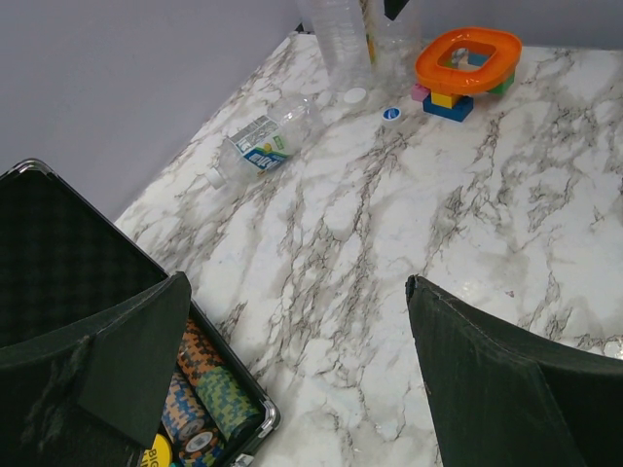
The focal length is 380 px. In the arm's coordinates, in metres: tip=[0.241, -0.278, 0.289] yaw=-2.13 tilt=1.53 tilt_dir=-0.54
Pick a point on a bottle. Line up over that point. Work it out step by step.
Bottle: at (275, 136)
Going straight down, the gripper lands at: (392, 426)
Offset right in the image ≈ -0.114 m
Offset up in the image ≈ 0.383 m
Image right, in the arm's axes = (cos(yaw), sin(yaw)) = (cos(-2.13), sin(-2.13)) = (-0.531, -0.848)
Image up, in the arm's axes = (-sin(yaw), cos(yaw)) = (0.848, -0.531)
Move = offset right × image right + offset up × image up = -0.114 × (-0.531, -0.848) + 0.383 × (0.848, -0.531) = (0.385, -0.107) m
New position = tip + move = (0.241, -0.278) + (0.385, -0.107) = (0.626, -0.385) m
Length of the move = √(0.385² + (-0.107)²) = 0.400 m
Lined up to begin with (within 0.02 m)? 0.400 ≥ 0.02, so no
